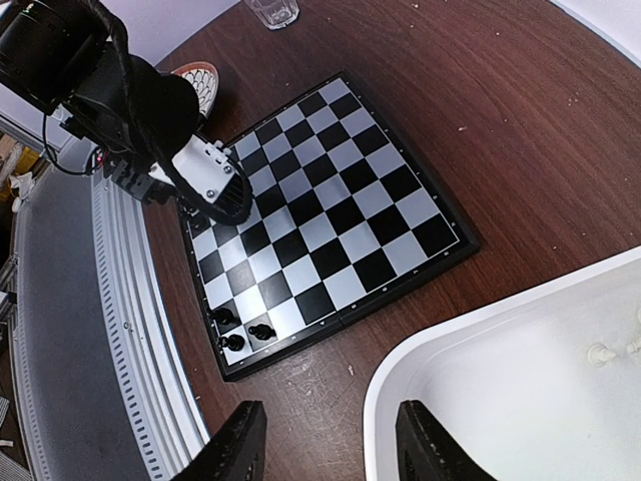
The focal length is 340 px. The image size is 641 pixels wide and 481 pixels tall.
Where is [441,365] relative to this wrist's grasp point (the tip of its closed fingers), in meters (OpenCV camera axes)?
(0.092, 0.048, 0.160)

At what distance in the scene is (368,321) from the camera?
30.7 centimetres

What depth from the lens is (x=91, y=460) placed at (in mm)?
358

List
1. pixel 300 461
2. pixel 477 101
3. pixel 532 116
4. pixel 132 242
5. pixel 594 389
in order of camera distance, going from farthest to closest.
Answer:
pixel 132 242 → pixel 477 101 → pixel 532 116 → pixel 300 461 → pixel 594 389

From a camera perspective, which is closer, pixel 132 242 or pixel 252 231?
pixel 252 231

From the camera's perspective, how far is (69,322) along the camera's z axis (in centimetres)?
45.8

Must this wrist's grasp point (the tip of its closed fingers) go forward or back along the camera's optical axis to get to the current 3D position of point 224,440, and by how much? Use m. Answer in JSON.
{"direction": "back", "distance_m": 0.023}

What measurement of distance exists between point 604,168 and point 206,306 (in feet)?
1.487

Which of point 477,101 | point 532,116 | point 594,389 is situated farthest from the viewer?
point 477,101

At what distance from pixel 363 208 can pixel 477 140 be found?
0.474 ft

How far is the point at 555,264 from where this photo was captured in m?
0.262

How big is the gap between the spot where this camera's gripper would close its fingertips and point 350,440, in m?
0.226

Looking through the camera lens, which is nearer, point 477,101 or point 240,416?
point 240,416

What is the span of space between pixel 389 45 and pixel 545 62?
0.211 meters

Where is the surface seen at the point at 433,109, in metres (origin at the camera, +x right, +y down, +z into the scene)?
(0.122, -0.146, 0.355)

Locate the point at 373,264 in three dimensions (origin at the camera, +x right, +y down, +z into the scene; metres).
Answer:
(0.043, 0.023, 0.307)

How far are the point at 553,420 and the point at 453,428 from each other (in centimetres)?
9.1

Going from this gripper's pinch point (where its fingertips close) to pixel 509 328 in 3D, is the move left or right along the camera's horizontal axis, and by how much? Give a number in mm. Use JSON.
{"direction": "right", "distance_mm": 149}

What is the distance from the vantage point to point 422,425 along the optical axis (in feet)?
0.248

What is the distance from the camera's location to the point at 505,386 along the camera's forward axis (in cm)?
24.3

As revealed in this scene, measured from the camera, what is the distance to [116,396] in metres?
0.376

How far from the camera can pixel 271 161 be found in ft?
1.268

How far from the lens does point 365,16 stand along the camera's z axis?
449 mm

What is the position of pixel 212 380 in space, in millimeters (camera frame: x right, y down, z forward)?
(-125, 157, 341)

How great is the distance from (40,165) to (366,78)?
932 millimetres

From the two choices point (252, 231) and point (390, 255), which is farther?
point (252, 231)

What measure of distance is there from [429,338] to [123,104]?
235 millimetres
